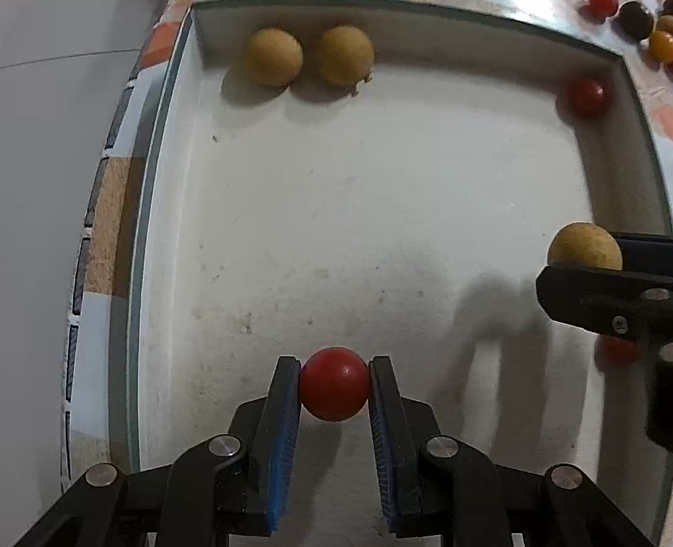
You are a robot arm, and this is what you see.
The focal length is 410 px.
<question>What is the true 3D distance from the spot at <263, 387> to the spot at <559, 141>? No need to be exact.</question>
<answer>Approx. 0.18 metres.</answer>
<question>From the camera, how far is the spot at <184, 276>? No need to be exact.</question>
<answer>Approx. 0.15 metres.</answer>
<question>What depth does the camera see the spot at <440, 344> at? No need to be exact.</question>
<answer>Approx. 0.15 metres.</answer>
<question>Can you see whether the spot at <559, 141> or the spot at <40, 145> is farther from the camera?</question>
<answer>The spot at <40, 145>.</answer>
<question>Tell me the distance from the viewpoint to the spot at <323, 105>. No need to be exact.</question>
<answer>Approx. 0.17 metres.</answer>
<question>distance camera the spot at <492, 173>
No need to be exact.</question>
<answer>Approx. 0.17 metres.</answer>
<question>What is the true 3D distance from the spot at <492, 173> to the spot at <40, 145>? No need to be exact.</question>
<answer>Approx. 1.00 metres.</answer>
